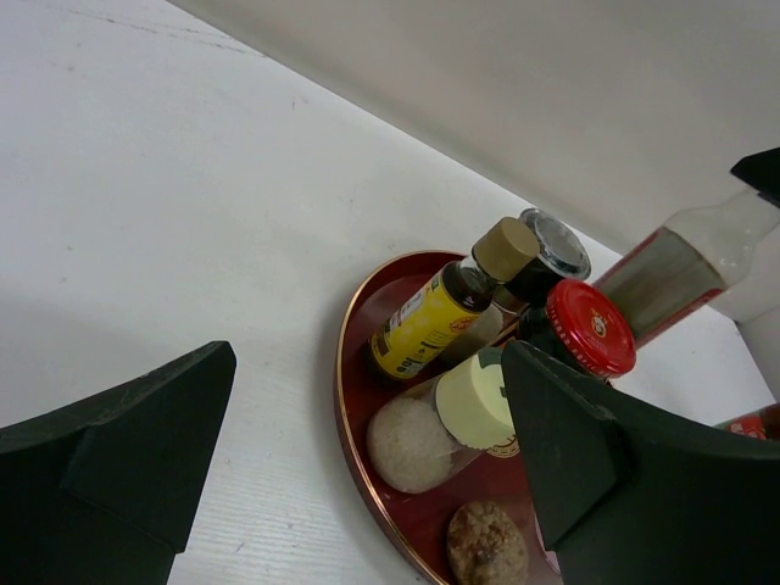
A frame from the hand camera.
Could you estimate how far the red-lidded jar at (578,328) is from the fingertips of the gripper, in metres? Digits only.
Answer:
0.165
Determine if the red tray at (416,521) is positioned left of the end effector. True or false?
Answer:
false
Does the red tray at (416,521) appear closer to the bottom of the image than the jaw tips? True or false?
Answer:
true
